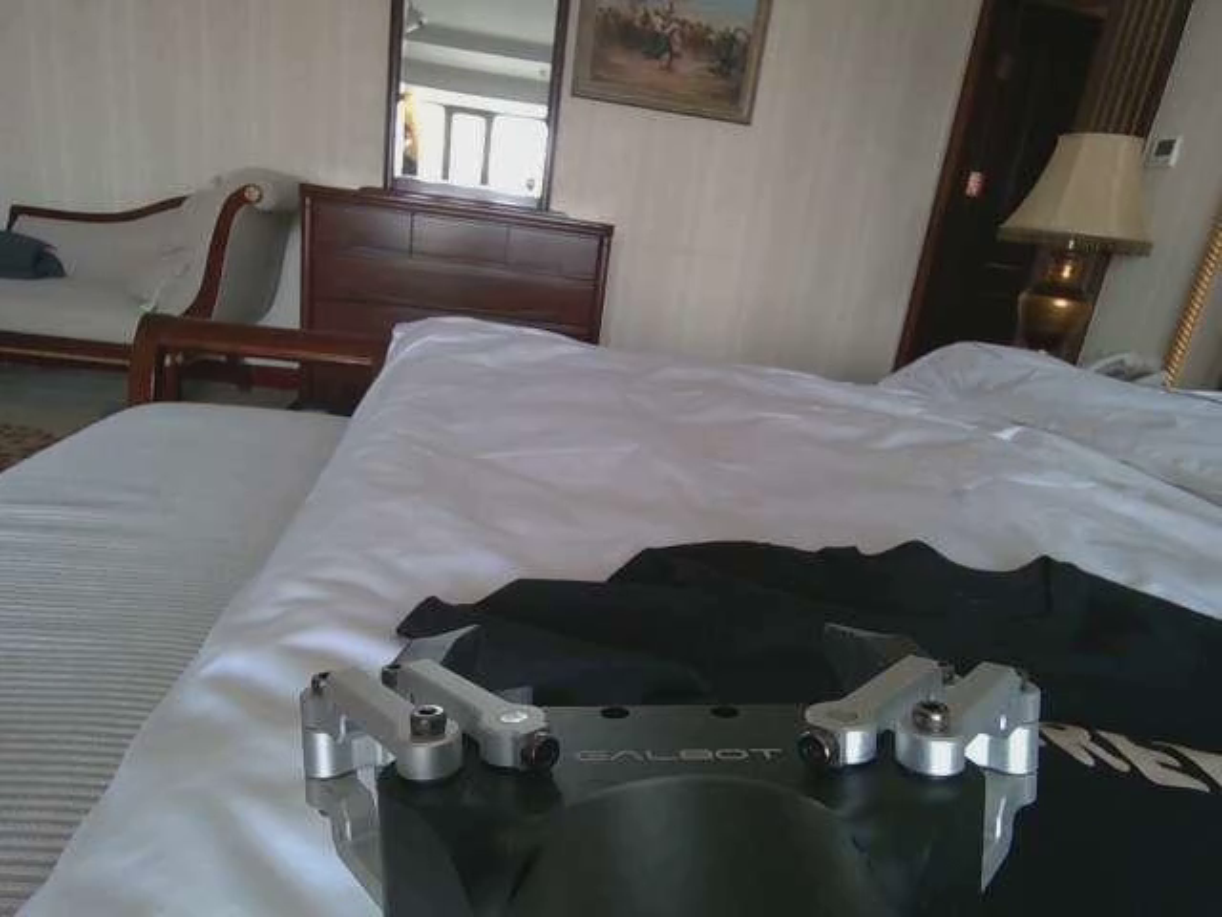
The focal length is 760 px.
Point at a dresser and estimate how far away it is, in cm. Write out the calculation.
Position in the image: (388, 258)
Edges: (303, 257), (604, 280)
Size in pixels = √((604 - 303)² + (280 - 257)²) = 302 px
Physical size ≈ 113.2 cm
Distance = focal length · physical size / size in pixels = 760 · 113.2 / 302 = 284.9 cm
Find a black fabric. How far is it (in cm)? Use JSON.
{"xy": [697, 621], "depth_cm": 43.7}
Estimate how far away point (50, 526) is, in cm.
84.6
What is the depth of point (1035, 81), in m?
3.238
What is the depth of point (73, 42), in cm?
287.0
